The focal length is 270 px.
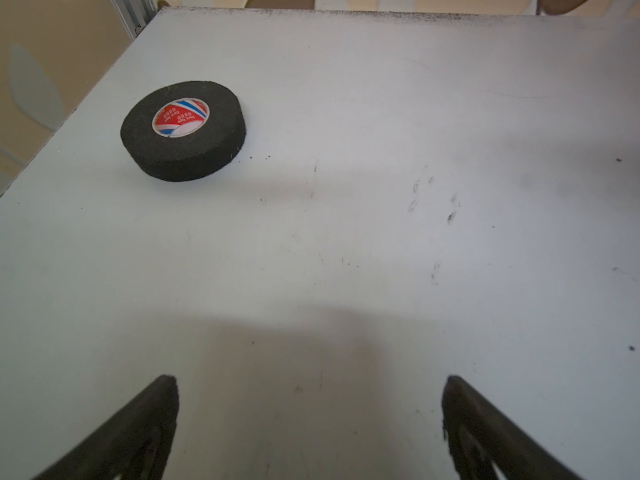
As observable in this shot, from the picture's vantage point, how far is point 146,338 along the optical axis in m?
0.140

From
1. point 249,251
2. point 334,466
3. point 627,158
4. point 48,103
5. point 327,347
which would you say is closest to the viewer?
point 334,466

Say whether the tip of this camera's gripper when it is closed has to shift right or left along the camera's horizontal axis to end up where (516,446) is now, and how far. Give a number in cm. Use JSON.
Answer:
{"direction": "right", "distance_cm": 5.0}

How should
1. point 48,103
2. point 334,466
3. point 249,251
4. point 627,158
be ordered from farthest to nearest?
point 48,103, point 627,158, point 249,251, point 334,466

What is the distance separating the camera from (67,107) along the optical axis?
25.8 centimetres

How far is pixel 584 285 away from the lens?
0.153 metres

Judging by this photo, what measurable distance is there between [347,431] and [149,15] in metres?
0.466

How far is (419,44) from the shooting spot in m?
0.284

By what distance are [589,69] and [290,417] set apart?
1.209 ft

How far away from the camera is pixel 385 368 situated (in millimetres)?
133

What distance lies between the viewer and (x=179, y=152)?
0.182 m

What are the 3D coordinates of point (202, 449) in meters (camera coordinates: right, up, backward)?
(-0.052, -0.087, -0.117)

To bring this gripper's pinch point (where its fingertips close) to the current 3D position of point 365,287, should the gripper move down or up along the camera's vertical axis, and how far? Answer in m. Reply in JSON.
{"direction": "up", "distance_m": 0.025}

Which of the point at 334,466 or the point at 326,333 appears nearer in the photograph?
the point at 334,466

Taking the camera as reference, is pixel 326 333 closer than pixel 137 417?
No

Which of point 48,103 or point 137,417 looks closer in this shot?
point 137,417

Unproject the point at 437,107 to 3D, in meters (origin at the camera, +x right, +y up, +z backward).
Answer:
(0.099, 0.105, -0.231)

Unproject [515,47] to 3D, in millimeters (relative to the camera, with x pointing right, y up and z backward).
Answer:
(196, 183, -278)

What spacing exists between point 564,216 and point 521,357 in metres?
0.097

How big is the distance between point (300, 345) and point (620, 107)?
1.019 feet

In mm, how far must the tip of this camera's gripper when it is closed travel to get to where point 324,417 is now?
38

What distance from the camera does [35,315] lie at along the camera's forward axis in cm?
14.6

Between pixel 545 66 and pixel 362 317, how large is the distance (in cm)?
29.3

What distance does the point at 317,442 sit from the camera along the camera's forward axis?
0.389ft

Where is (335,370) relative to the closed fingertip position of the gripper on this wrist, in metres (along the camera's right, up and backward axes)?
(0.011, -0.010, -0.037)

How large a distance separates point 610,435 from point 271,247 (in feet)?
0.586

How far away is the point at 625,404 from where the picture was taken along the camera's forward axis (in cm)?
12.6
